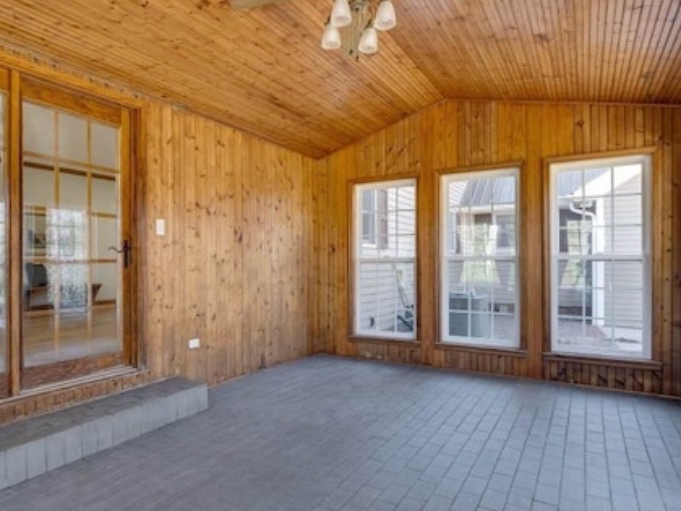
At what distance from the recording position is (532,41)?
12.5 feet

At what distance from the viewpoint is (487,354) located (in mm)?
5376

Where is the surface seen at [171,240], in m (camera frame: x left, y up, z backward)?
(1.57, 0.13, -4.23)

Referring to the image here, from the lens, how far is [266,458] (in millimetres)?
2973

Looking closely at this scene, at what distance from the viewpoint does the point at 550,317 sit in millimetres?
5174

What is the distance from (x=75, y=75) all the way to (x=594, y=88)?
443cm

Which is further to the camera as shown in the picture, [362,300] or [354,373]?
[362,300]

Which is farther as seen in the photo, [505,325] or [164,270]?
[505,325]

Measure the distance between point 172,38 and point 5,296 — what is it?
2127 mm

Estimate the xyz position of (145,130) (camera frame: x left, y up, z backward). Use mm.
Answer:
(1712, 1089, -3975)

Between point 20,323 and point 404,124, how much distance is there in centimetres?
454

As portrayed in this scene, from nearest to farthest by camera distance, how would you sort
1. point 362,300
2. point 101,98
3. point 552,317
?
point 101,98 → point 552,317 → point 362,300

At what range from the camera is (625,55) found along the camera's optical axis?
12.6 ft

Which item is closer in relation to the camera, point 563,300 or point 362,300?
point 563,300

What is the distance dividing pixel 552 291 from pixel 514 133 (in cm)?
168

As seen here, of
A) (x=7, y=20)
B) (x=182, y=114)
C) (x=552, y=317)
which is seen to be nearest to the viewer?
(x=7, y=20)

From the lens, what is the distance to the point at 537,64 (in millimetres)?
4241

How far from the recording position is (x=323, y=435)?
11.2 ft

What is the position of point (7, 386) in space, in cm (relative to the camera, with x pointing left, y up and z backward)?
(224, -89, -293)

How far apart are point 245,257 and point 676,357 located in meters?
4.19

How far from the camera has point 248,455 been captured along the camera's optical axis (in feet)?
9.86

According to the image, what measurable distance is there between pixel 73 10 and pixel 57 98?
844 mm

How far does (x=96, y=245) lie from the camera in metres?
3.68
